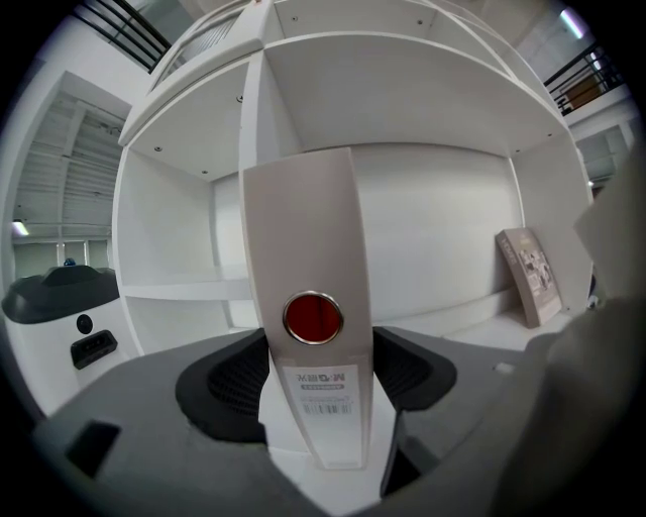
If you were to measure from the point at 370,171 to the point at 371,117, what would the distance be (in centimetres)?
11.7

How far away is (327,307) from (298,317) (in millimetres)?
16

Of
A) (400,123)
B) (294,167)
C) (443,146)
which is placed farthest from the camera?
(443,146)

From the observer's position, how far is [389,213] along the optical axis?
12.59 inches

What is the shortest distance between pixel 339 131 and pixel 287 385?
386 mm

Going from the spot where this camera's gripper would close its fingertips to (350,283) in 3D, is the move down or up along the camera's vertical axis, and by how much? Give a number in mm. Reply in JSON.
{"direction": "up", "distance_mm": 40}

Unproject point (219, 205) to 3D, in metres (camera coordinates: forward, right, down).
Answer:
(0.357, -0.279, -0.132)

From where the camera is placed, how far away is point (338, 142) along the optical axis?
0.991ft

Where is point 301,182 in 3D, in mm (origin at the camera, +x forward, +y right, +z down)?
(67, -10, -33)

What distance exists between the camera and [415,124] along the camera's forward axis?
0.758 ft

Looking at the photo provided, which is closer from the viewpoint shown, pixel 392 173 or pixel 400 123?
pixel 400 123

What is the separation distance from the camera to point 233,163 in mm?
287

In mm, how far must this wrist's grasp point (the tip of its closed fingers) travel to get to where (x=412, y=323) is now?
307

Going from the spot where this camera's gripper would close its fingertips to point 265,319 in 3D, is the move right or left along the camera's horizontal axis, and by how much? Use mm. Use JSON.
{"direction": "left", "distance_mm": 38}

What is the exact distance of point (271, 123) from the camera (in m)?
0.117

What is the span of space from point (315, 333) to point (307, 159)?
0.279 feet

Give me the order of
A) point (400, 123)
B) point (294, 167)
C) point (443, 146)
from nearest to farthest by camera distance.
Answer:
point (294, 167) → point (400, 123) → point (443, 146)

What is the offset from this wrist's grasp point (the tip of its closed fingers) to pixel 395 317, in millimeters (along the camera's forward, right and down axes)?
(218, 164, 98)

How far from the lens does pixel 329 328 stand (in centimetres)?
7.0

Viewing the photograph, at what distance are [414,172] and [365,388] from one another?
0.411 m

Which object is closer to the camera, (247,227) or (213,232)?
(247,227)

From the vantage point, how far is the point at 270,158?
0.378 ft

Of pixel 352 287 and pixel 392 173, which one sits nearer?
pixel 352 287

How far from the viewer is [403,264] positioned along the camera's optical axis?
323 mm

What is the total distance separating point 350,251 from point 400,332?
0.168ft

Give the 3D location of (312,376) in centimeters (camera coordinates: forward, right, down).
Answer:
(7.3, -0.6, 7.0)

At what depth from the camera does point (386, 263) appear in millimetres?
326
